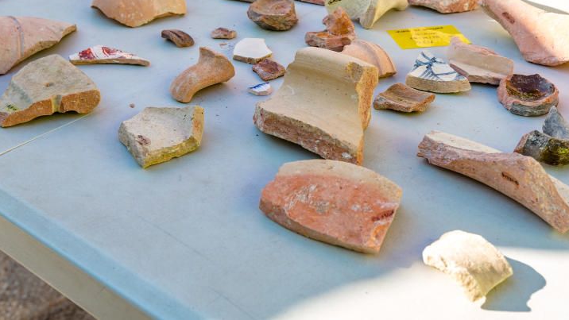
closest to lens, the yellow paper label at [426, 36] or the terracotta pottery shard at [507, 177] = terracotta pottery shard
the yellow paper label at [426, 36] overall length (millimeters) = 74
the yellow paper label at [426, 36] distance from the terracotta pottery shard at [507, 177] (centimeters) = 30.4
